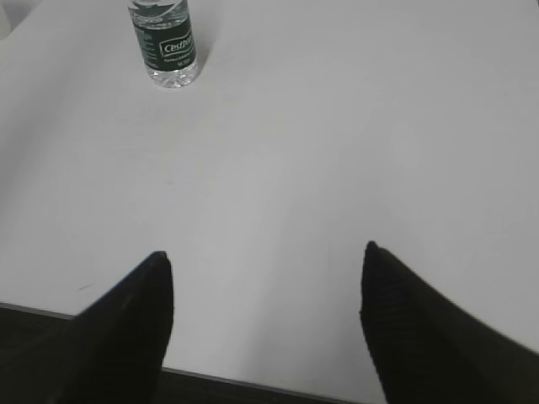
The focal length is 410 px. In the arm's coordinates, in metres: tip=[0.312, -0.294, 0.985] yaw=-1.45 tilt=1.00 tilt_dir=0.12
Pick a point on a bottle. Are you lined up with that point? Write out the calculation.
Bottle: at (166, 46)
Spot straight below the gripper: (260, 383)
Offset right in the image ≈ -0.100 m
Offset up in the image ≈ 0.321 m
Image right, in the arm's axes = (cos(yaw), sin(yaw)) = (cos(-1.45), sin(-1.45)) = (0.121, -0.993)
Image up, in the arm's axes = (-sin(yaw), cos(yaw)) = (0.993, 0.121)
Move = offset right × image right + offset up × image up = -0.100 × (0.121, -0.993) + 0.321 × (0.993, 0.121) = (0.307, 0.138) m
Goal = tip + move = (0.312, -0.294) + (0.307, 0.138) = (0.619, -0.156) m
Length of the move = √(0.307² + 0.138²) = 0.337 m
Lined up (within 0.02 m)? 0.337 ≥ 0.02, so no
